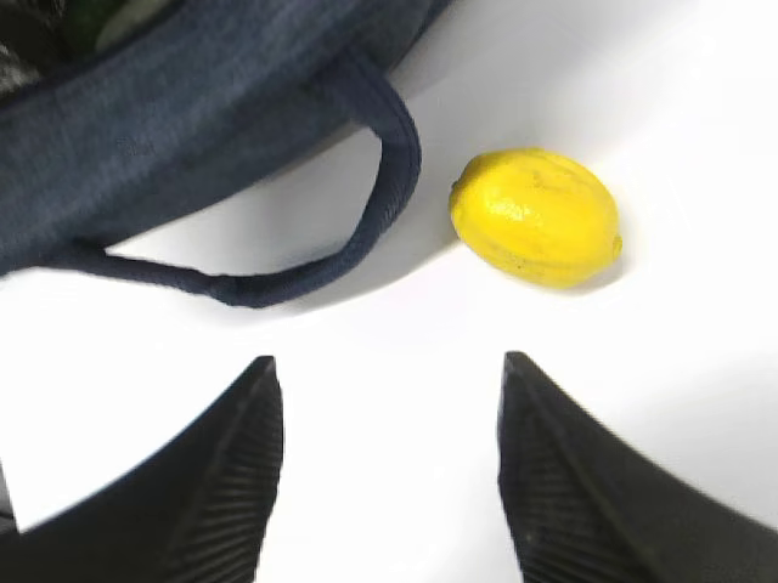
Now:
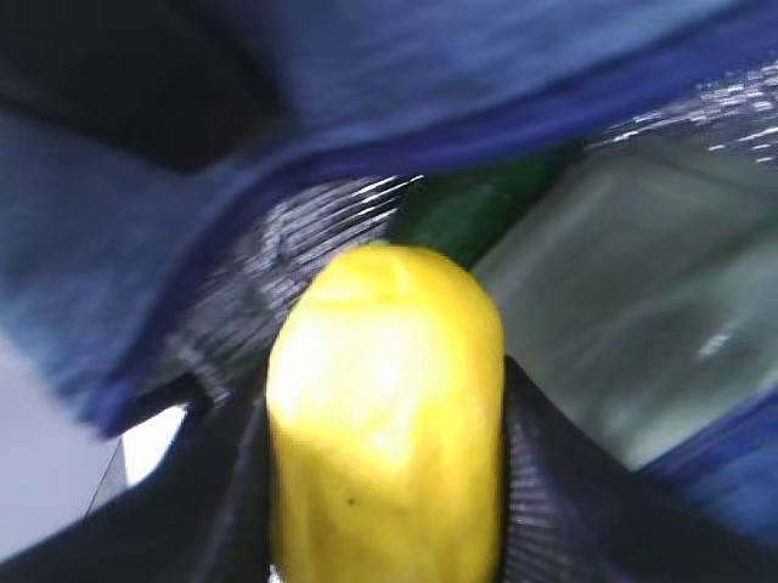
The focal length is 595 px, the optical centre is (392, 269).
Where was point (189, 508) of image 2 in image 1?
on the gripper
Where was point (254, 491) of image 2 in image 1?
on the gripper
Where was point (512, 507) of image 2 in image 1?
on the gripper
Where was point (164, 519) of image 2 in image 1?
on the gripper
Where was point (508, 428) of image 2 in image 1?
on the gripper
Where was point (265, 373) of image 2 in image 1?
on the gripper
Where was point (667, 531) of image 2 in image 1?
on the gripper
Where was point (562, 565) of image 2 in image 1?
on the gripper
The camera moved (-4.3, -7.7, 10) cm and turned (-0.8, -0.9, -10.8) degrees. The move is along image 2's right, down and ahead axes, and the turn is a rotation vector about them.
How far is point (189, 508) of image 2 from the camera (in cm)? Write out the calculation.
Same point in image 1: it moves with the camera, so can't triangulate
Depth ≈ 6.9 cm
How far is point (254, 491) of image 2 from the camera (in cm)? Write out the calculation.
Same point in image 1: it moves with the camera, so can't triangulate
Depth ≈ 8.2 cm
